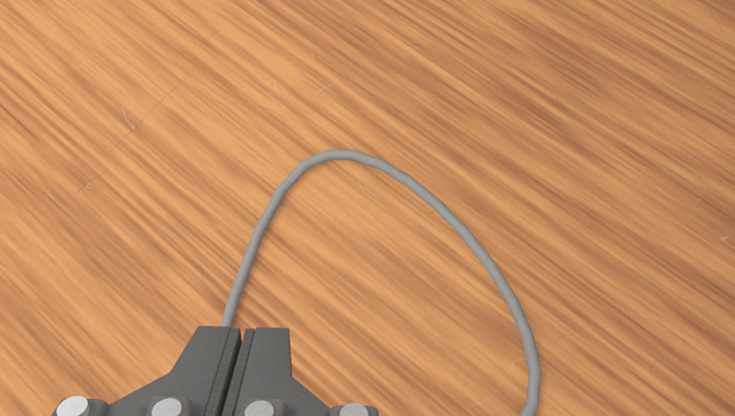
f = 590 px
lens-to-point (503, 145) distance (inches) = 13
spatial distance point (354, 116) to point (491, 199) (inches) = 4
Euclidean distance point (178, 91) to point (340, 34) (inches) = 4
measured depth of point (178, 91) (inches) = 14
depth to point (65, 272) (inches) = 13
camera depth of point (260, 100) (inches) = 14
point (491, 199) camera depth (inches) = 13
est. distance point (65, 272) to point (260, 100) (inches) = 6
